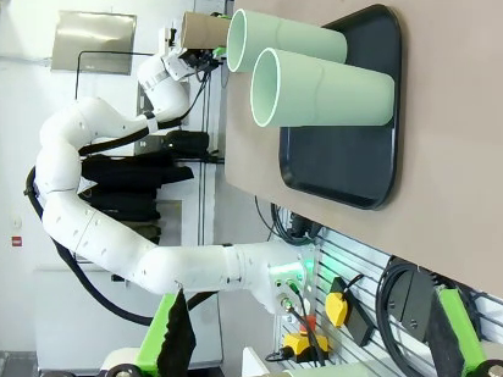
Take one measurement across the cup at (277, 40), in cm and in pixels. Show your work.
True size ≈ 17.0 cm
Endpoints: (227, 40), (346, 40)
Size in pixels = 346 - 227 = 119 px
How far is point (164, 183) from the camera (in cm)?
403.5
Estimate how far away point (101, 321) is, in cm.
398.5
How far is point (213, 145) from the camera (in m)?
4.408
